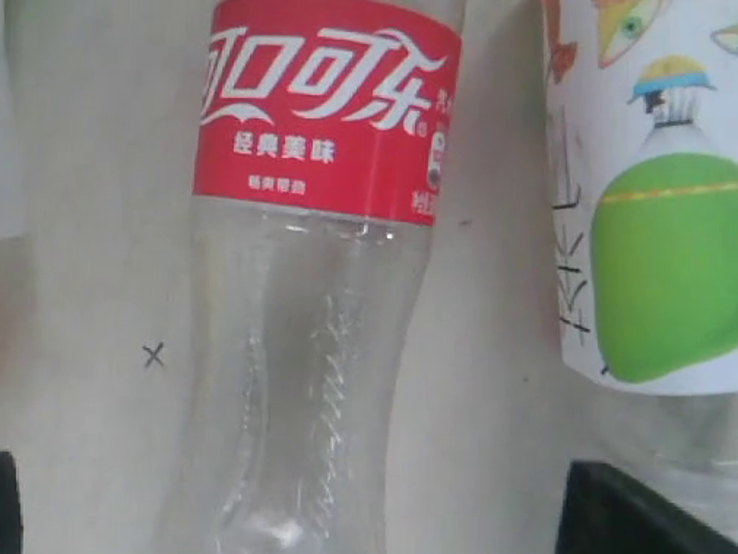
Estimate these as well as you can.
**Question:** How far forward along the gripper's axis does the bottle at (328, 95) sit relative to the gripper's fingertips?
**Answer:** 6.1cm

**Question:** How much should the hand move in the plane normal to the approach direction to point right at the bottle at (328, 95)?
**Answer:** 0.6cm to the right and 6.2cm up

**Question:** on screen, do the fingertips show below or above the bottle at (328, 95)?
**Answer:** below

